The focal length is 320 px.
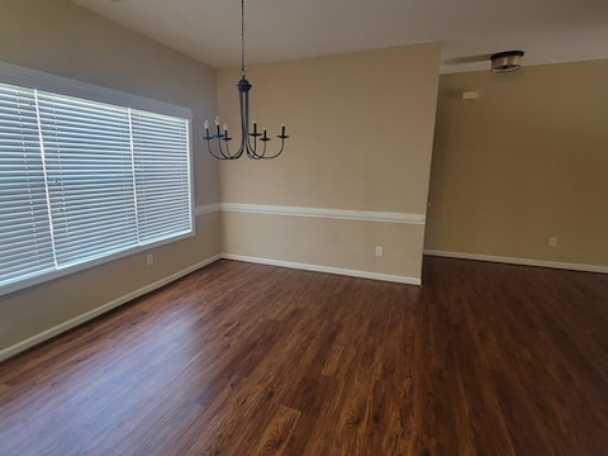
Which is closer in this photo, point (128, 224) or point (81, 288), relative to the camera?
point (81, 288)

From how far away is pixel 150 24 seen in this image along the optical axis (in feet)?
9.54

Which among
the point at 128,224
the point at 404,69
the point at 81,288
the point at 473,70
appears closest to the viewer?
the point at 81,288

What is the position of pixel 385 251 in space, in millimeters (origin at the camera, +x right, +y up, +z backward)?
(1004, -296, -4214)

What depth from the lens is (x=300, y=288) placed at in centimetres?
389

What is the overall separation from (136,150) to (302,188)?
2.12m

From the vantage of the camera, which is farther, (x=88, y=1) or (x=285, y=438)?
(x=88, y=1)

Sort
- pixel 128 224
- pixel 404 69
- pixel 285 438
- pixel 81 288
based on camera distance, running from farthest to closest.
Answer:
1. pixel 404 69
2. pixel 128 224
3. pixel 81 288
4. pixel 285 438

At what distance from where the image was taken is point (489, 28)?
10.9ft

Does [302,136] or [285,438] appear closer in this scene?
[285,438]

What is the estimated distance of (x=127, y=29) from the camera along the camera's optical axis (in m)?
2.95

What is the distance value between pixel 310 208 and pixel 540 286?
116 inches

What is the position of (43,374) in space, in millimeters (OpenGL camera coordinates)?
(-1816, -1020, -2046)

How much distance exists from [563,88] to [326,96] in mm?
3194

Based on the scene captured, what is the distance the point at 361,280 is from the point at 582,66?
3969 mm

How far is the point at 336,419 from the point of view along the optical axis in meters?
1.89

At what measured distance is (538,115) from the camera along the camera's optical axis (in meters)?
4.81

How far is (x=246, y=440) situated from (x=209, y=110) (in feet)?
12.9

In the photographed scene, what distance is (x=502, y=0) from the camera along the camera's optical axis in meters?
2.76

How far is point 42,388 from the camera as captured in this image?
6.29 feet

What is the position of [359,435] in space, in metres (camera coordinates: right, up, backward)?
(0.29, -1.13, -1.80)

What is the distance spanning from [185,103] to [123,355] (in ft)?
9.63

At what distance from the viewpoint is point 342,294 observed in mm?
3773
